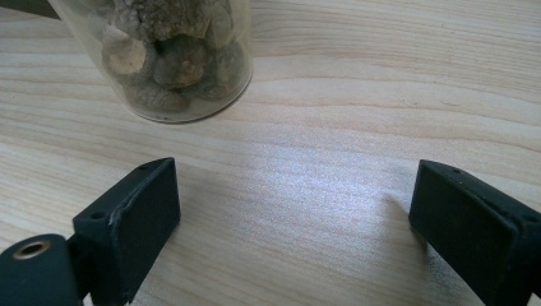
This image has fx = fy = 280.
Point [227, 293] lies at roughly 89 mm from the camera.
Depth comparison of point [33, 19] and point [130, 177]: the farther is point [33, 19].
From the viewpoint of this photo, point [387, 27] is 151 mm away.
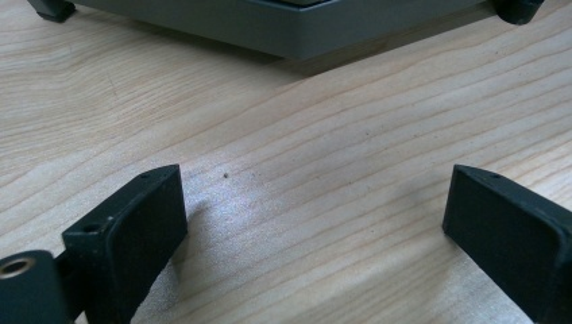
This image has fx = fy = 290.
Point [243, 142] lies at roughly 157 mm from the camera.
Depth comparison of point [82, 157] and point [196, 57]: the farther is point [196, 57].
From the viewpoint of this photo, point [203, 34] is 164 mm away.
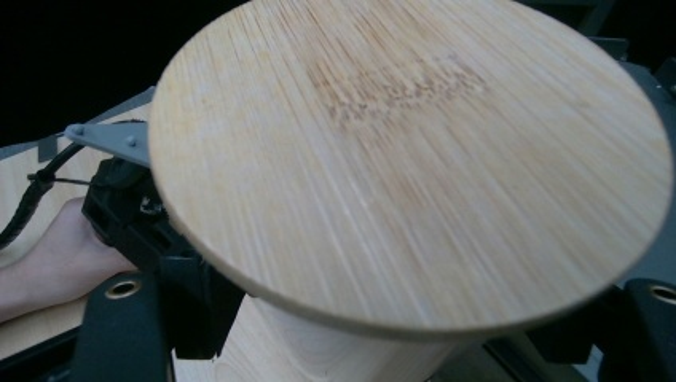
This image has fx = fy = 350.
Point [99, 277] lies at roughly 269 mm from the camera.
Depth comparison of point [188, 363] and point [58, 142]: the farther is point [58, 142].
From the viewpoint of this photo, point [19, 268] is 266 mm away.
